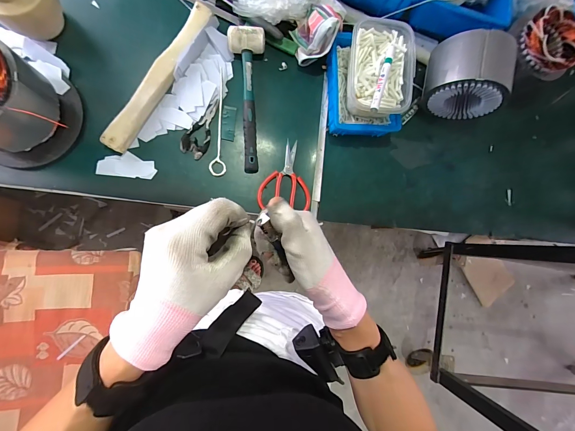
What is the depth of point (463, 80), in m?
0.518
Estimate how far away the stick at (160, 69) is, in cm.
54.5
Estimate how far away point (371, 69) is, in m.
0.504
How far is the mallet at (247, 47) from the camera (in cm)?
56.4
